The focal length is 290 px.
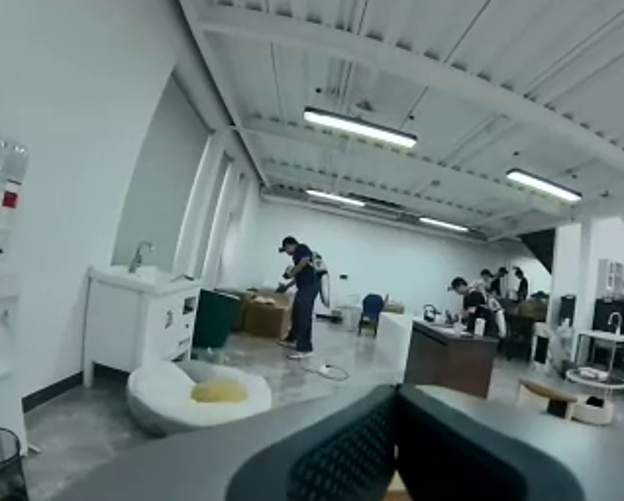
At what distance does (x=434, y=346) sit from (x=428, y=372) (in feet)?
0.77

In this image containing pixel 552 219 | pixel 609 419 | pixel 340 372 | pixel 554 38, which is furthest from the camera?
pixel 552 219

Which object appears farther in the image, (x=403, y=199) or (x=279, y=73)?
(x=403, y=199)

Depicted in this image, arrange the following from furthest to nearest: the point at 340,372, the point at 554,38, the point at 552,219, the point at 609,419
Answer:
the point at 552,219 → the point at 340,372 → the point at 609,419 → the point at 554,38

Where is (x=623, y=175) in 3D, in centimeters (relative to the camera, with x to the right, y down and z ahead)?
(374.9, -94.2, 230.4)

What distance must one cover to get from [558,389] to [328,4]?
4.79 metres

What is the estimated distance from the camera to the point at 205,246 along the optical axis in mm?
4610

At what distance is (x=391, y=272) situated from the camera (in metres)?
4.99

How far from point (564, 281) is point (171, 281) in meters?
5.67

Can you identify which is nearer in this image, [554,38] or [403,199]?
[554,38]

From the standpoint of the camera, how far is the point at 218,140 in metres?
3.77

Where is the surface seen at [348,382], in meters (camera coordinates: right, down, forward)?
(0.329, 1.361, 2.926)

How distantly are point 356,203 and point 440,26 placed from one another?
132.28 inches

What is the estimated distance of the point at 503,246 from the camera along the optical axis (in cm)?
491.3

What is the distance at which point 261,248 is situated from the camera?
5259 mm

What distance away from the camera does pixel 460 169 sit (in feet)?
12.19

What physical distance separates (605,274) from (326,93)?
5515 mm

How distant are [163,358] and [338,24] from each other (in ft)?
9.14

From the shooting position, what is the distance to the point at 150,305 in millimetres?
1873

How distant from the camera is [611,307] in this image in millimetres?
2925

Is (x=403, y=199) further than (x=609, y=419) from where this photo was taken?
Yes

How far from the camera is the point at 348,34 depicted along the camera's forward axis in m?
1.94

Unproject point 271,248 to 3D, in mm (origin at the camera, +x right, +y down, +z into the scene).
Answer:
(-698, -33, 5251)
